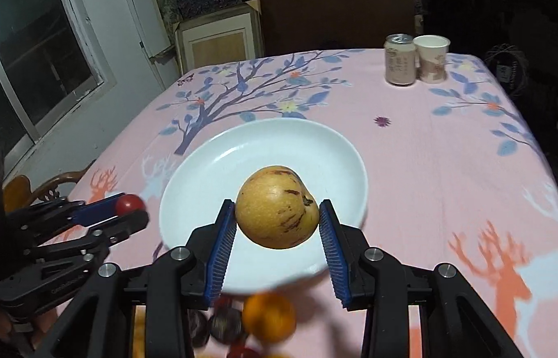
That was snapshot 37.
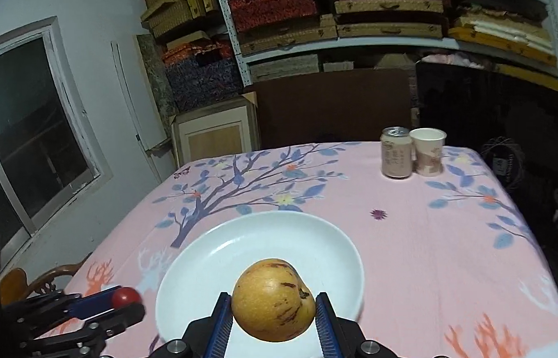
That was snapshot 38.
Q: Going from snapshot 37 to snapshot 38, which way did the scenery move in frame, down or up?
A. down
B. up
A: A
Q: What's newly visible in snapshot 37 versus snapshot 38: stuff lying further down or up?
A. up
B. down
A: B
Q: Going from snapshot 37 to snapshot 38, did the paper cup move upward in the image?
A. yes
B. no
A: B
